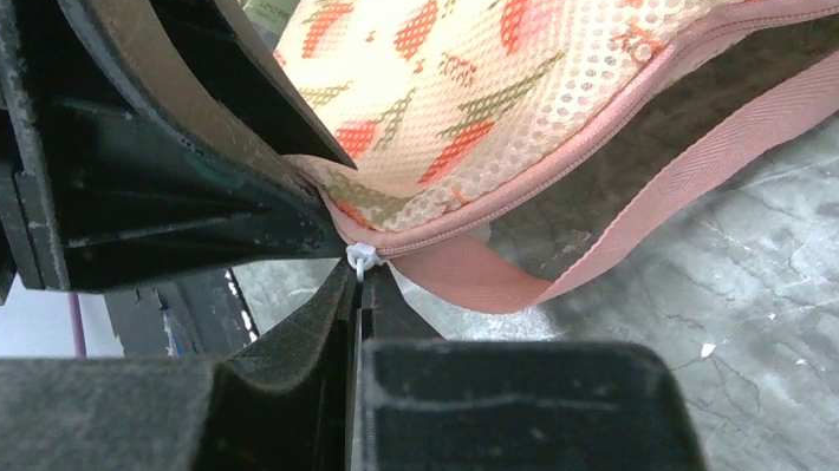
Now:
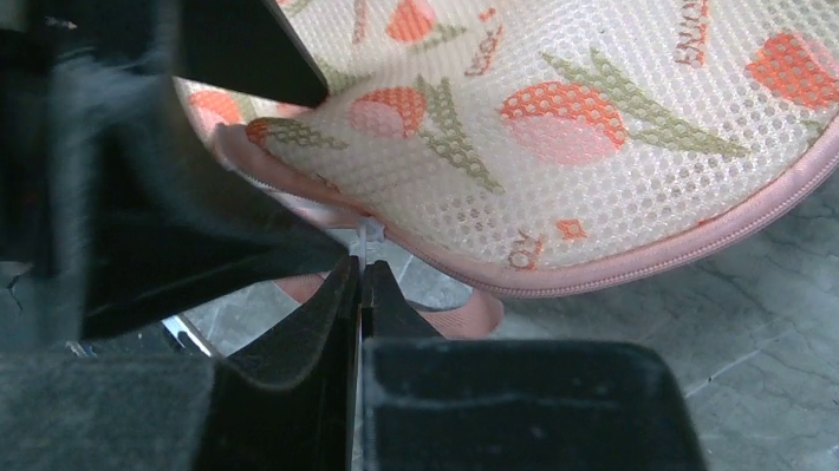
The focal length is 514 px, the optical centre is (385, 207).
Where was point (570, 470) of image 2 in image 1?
on the gripper
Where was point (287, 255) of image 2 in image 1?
moved
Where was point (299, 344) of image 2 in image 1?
on the gripper
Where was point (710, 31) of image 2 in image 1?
out of view
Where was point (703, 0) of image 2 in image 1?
out of view
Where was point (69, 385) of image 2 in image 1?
on the gripper
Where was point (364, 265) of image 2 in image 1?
on the gripper
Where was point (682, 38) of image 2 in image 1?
out of view
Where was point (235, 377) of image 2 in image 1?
on the gripper
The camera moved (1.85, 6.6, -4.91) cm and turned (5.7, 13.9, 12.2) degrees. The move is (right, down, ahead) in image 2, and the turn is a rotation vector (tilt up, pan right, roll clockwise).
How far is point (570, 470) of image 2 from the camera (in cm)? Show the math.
Match in image 1: it moves with the camera, so can't triangulate
Depth ≈ 2.9 cm
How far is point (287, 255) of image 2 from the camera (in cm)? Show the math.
Match in image 1: it moved, so can't triangulate
Depth ≈ 14.1 cm
